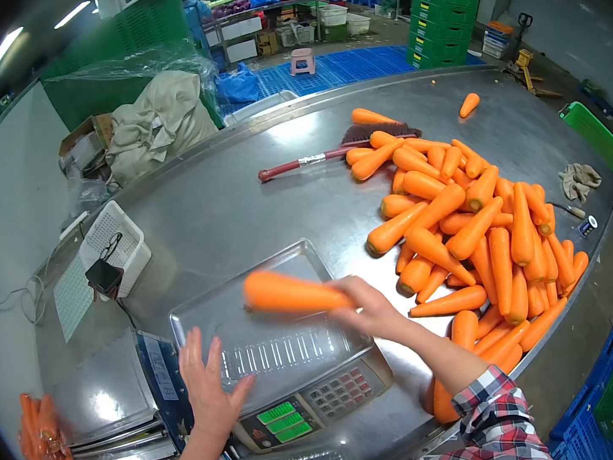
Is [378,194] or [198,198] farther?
[198,198]

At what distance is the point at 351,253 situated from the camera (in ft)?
1.97

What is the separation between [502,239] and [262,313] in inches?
19.88

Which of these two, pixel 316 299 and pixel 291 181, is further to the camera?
pixel 291 181

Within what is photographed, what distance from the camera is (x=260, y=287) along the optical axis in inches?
14.36

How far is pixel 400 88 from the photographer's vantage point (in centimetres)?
93.7

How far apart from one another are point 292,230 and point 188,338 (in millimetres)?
403

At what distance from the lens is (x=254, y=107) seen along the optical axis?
183.6 cm

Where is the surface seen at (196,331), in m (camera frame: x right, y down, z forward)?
(-0.151, 0.132, 0.306)

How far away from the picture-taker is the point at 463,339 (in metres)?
0.41

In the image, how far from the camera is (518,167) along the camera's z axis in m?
0.66

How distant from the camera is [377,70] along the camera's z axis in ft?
7.21

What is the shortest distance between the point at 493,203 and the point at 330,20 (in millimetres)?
3818

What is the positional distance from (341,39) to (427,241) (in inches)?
156.85

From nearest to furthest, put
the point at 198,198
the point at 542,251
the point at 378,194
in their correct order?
the point at 542,251 < the point at 378,194 < the point at 198,198

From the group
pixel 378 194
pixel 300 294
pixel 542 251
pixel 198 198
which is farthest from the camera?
pixel 198 198

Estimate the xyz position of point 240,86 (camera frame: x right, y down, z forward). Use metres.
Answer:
(-0.618, -1.261, 1.993)

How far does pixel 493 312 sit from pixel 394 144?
0.50m

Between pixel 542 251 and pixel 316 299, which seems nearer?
pixel 316 299

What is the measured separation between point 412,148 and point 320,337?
56.9 cm

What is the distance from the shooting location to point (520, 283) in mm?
394

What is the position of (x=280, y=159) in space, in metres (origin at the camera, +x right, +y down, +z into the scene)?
(-0.087, -0.220, 0.796)

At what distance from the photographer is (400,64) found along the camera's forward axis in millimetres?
2261
